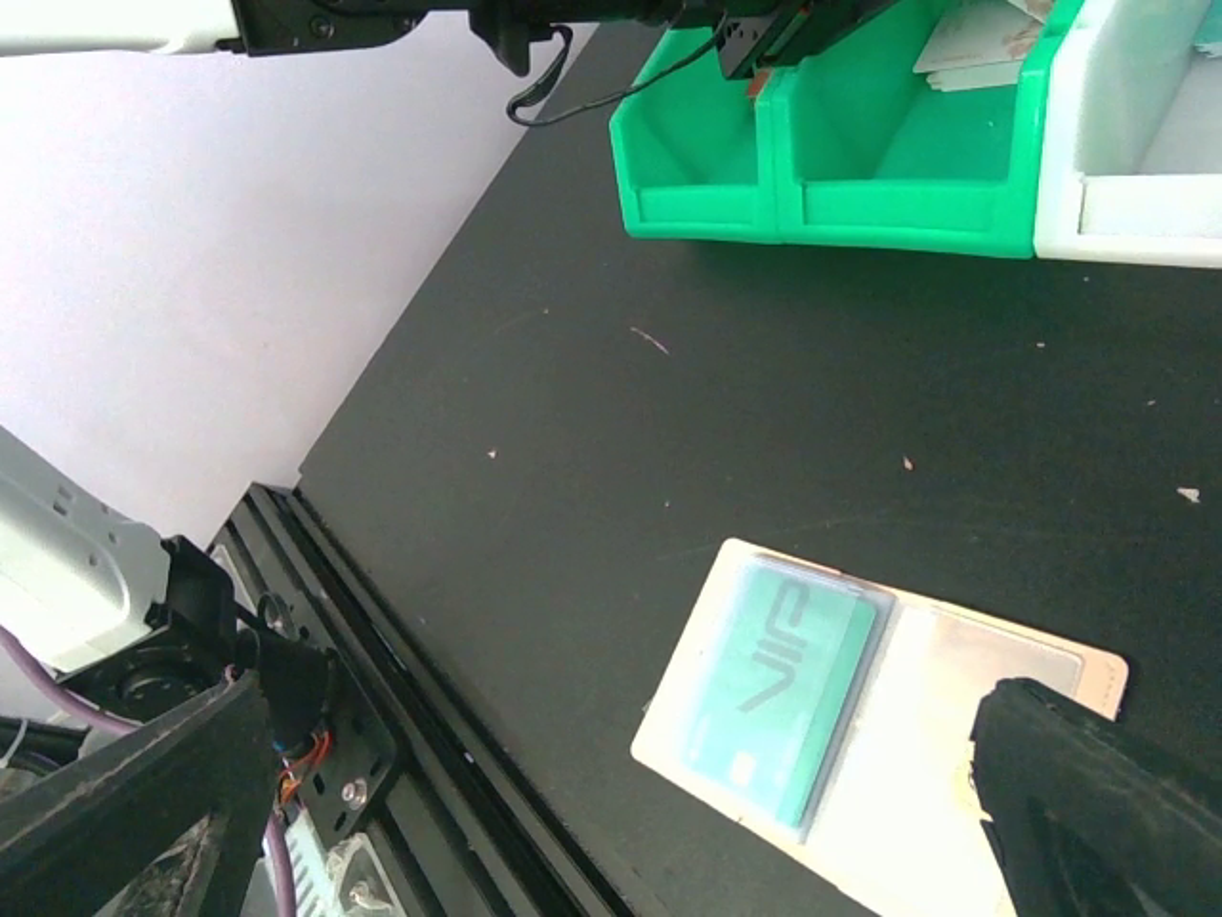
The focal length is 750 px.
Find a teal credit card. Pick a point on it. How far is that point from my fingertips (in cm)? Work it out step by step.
Where the fingertips would meet: at (625, 721), depth ≈ 9.6 cm
Teal credit card: at (795, 639), depth ≈ 29.3 cm
Forward = object depth - fingertip depth = 29.3 - 9.6 = 19.7 cm
Right of the fingertips ≈ 7.3 cm
Down from the fingertips ≈ 3.7 cm
Total distance = √(forward² + right² + down²) = √(19.7² + 7.3² + 3.7²) = 21.3 cm
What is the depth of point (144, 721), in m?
0.376
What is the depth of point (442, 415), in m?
0.559
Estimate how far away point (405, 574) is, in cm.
49.5
